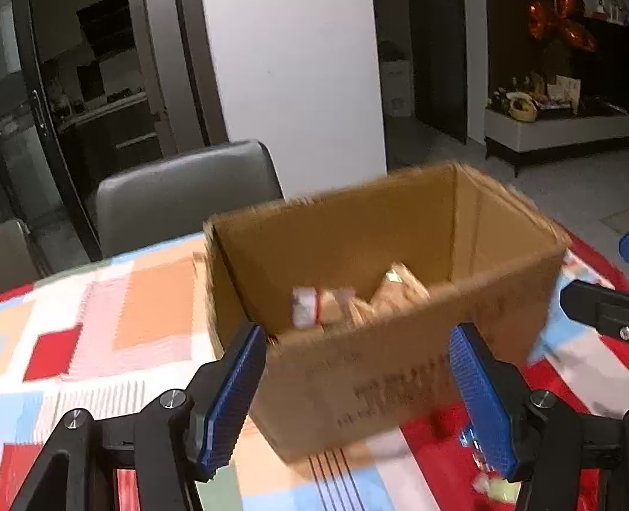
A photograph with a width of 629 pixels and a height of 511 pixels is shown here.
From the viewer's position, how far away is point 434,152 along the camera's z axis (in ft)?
8.43

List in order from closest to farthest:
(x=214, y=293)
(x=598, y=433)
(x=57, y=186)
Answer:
(x=598, y=433) < (x=214, y=293) < (x=57, y=186)

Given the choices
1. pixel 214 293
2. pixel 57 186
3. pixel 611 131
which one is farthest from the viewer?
pixel 611 131

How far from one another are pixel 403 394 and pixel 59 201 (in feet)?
5.45

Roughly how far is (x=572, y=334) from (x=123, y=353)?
511 millimetres

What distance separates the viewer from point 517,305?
0.689 ft

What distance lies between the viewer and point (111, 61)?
2759mm

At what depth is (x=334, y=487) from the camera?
23.9 centimetres

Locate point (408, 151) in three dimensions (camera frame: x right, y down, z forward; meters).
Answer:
(0.717, -0.806, 2.644)

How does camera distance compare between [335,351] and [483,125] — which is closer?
[335,351]

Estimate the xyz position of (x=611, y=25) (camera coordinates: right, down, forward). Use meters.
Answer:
(2.350, -1.870, 1.710)

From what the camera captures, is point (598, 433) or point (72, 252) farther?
point (72, 252)

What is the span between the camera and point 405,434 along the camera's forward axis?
0.27m

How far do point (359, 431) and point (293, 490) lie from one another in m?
0.07

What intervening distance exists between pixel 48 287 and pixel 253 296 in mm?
487

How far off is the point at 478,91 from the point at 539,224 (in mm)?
2523

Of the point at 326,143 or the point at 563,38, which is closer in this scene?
the point at 326,143

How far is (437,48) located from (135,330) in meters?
3.11

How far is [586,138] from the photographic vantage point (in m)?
2.00

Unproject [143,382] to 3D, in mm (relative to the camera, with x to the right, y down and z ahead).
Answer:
(-192, 141, 351)

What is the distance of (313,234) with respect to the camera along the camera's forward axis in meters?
0.31

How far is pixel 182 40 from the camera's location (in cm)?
107.0

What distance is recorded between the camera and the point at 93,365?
1.238 ft
